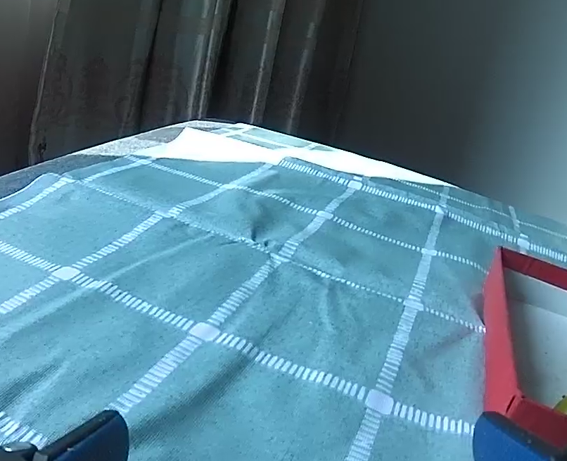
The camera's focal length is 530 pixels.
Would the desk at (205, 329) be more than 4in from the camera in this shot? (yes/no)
yes

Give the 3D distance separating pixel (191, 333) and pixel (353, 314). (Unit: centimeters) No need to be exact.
10cm

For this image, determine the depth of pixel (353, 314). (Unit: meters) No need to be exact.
0.30m

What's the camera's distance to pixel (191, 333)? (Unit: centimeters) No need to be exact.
25cm

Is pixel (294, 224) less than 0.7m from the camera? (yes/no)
yes

